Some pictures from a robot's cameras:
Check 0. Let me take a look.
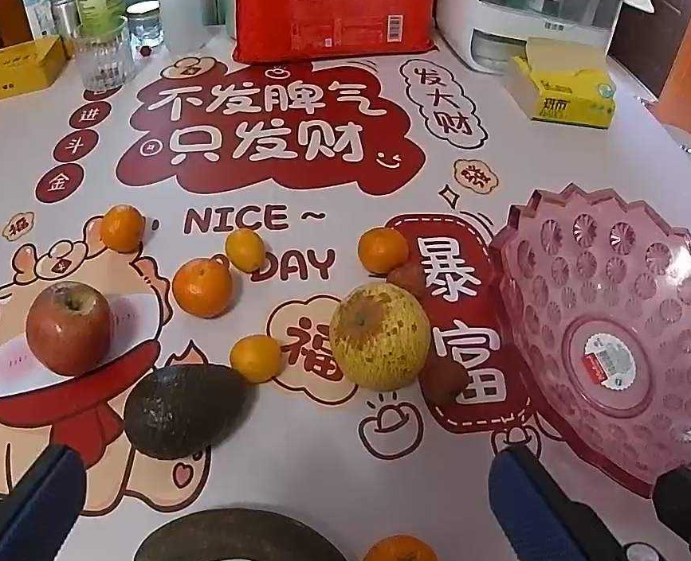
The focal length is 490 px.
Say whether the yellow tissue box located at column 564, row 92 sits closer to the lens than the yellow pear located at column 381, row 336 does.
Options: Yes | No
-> No
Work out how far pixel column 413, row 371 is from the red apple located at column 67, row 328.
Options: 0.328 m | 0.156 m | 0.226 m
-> 0.226 m
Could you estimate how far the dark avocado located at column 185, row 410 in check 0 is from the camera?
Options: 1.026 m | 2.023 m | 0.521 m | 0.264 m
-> 0.264 m
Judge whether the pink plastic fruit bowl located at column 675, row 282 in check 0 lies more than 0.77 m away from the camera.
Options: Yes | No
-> No
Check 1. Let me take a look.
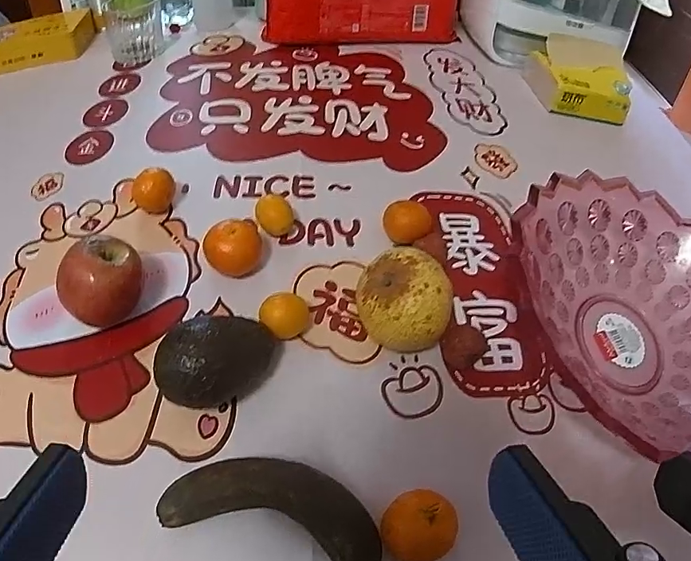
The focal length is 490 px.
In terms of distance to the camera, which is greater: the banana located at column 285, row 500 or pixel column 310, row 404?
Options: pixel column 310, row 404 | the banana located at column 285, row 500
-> pixel column 310, row 404
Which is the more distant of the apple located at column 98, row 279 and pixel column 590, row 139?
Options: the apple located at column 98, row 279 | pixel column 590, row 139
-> pixel column 590, row 139
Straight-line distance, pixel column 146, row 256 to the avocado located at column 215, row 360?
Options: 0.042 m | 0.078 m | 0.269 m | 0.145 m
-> 0.145 m
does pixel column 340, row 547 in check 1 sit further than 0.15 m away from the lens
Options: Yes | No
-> Yes
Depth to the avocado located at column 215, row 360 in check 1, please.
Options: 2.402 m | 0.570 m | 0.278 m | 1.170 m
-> 0.278 m
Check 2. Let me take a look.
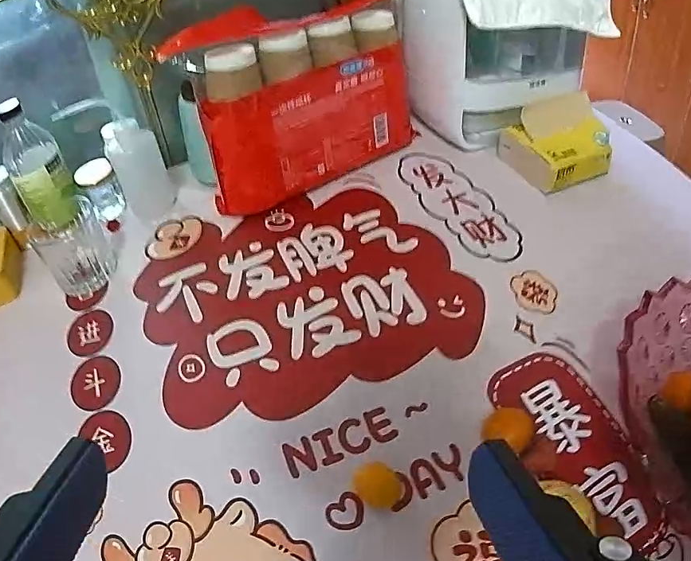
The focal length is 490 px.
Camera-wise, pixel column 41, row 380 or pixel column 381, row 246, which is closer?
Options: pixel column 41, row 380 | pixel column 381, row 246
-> pixel column 41, row 380
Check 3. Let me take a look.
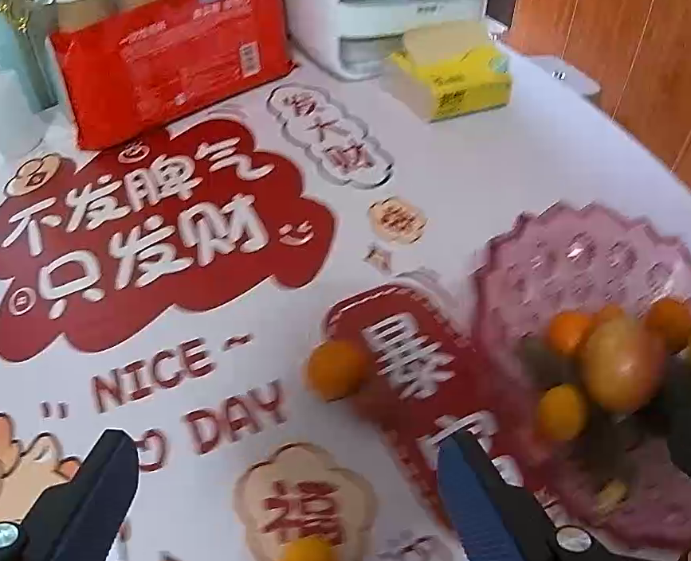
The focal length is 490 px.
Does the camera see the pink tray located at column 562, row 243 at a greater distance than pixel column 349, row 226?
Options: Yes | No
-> No
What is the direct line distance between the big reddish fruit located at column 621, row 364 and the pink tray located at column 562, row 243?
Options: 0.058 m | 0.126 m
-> 0.126 m
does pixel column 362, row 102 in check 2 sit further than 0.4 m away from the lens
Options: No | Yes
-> Yes
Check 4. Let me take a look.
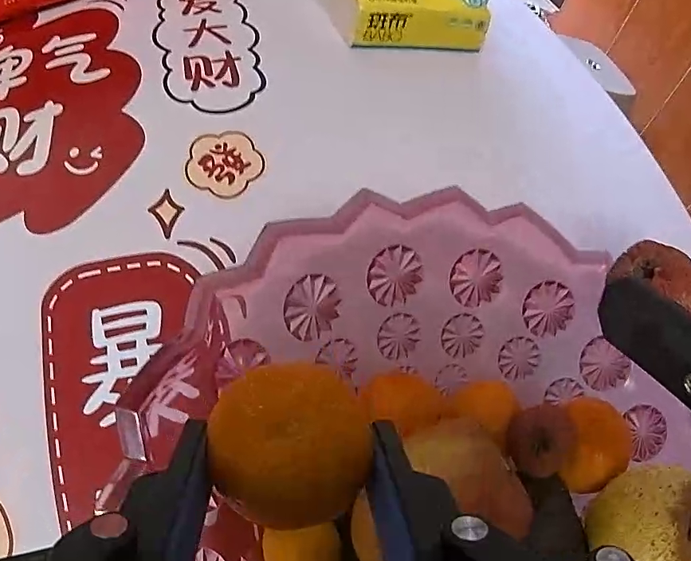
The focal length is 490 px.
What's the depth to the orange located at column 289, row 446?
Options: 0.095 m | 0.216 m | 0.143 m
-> 0.095 m
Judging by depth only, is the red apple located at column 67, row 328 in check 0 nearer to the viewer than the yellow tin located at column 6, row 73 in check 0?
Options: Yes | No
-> Yes
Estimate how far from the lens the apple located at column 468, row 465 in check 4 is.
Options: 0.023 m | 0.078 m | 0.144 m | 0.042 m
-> 0.144 m
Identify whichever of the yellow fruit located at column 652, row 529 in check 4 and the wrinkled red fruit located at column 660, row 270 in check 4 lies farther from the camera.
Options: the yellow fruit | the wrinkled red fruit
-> the yellow fruit
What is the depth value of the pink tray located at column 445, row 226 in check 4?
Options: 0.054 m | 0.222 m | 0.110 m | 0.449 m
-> 0.222 m
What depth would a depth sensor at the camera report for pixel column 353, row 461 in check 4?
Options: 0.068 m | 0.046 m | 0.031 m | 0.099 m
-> 0.099 m
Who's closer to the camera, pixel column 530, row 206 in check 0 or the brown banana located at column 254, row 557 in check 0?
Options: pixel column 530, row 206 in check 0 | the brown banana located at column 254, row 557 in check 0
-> the brown banana located at column 254, row 557 in check 0
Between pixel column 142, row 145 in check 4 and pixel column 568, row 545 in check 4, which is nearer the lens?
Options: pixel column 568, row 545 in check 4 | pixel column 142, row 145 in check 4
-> pixel column 568, row 545 in check 4
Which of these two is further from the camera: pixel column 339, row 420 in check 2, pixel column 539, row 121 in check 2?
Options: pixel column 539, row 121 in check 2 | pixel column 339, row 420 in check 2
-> pixel column 539, row 121 in check 2
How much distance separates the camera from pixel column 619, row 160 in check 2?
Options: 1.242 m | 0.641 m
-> 0.641 m
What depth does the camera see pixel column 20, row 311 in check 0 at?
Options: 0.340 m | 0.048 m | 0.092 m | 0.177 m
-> 0.340 m
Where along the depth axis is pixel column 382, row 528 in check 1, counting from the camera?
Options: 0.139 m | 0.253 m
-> 0.253 m
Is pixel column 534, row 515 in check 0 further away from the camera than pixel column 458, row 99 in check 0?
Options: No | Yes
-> No
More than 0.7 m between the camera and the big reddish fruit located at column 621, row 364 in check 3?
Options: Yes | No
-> No
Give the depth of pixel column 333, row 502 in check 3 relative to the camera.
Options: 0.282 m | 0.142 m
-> 0.282 m
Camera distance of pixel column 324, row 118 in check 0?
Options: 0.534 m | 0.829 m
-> 0.534 m
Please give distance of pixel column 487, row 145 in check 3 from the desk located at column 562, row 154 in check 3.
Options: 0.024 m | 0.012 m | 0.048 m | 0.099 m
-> 0.099 m
